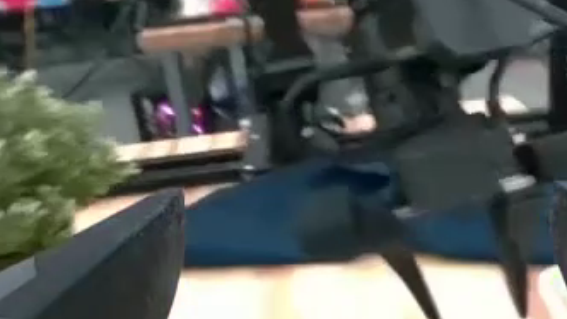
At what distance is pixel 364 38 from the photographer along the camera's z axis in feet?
1.13

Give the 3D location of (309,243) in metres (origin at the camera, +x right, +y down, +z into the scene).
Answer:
(0.017, 0.050, 0.341)

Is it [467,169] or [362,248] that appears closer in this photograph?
[467,169]

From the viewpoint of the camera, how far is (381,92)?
0.34m

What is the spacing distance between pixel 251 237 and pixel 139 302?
493 mm

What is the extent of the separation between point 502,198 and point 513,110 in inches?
19.92

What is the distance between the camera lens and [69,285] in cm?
6.9

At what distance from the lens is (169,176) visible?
0.75m

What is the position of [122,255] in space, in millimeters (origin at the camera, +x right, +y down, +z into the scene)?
(-23, 13, 81)

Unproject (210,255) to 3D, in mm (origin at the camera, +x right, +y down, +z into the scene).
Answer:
(-71, 94, 563)

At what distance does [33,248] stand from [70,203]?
4.8 centimetres

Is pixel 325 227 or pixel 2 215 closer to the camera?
pixel 325 227

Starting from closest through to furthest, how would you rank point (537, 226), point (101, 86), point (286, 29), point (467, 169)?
point (467, 169) → point (537, 226) → point (286, 29) → point (101, 86)

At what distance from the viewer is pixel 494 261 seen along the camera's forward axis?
19.78 inches

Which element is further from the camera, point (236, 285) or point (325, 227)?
point (236, 285)

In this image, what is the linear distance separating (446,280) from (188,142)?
1.668 feet

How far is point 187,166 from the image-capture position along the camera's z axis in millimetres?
769

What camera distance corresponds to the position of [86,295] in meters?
0.07

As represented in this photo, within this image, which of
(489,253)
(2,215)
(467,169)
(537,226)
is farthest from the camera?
(489,253)

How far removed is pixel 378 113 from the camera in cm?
34.8

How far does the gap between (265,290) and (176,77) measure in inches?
65.81

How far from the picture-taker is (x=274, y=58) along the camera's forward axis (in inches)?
25.98
